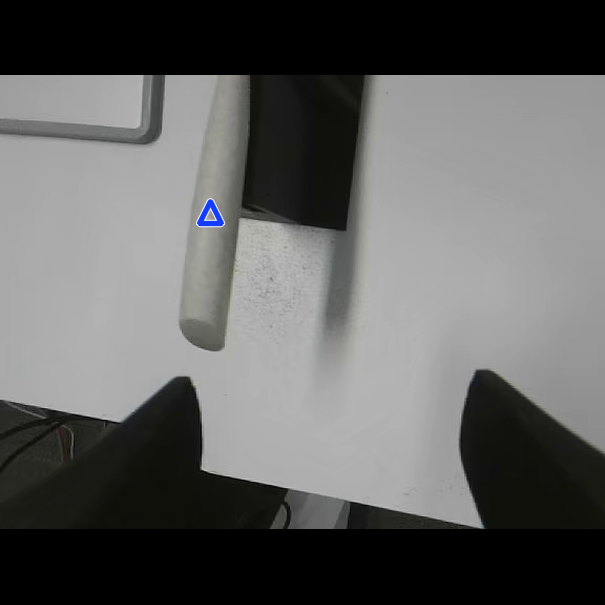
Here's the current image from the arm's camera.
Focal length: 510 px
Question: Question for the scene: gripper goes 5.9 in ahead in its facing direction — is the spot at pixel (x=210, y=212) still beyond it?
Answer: No.

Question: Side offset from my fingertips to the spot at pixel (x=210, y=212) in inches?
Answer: left by 1.9

